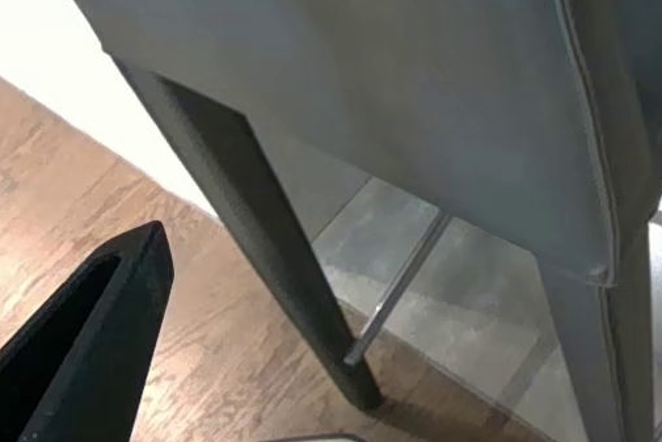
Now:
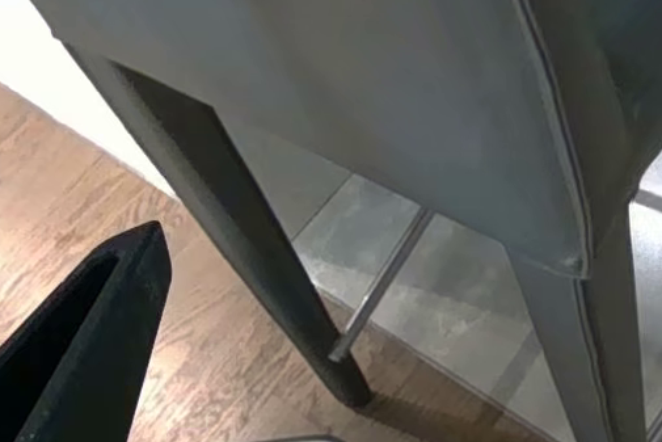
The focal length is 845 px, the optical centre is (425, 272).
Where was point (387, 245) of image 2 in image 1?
[400, 255]
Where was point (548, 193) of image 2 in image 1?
[582, 207]
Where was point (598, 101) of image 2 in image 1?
[629, 126]
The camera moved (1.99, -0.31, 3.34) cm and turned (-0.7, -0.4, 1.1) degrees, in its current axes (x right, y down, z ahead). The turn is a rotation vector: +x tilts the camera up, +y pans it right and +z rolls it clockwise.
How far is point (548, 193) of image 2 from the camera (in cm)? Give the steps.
Match in image 1: (582, 207)
Lens distortion: small
Corrected for the turn = (582, 207) rotated by (0.7, 0.4, -1.1) degrees = (587, 193)
Disparity in x = 587 - 548 = 39 px
Pixels from centre = 587 - 425 = 162 px
Depth = (focal length * move right - pixels from centre * move ahead) / disparity = (845 * 1.99 - 162 * 3.34) / 39 = (1681.55 - 541.08) / 39 = 1140.47 / 39 = 29.2 cm
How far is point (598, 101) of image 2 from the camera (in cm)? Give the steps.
Match in image 1: (629, 126)
Lens distortion: small
Corrected for the turn = (629, 126) rotated by (0.7, 0.4, -1.1) degrees = (633, 111)
Disparity in x = 633 - 598 = 35 px
Pixels from centre = 633 - 425 = 208 px
Depth = (focal length * move right - pixels from centre * move ahead) / disparity = (845 * 1.99 - 208 * 3.34) / 35 = (1681.55 - 694.72) / 35 = 986.83 / 35 = 28.2 cm
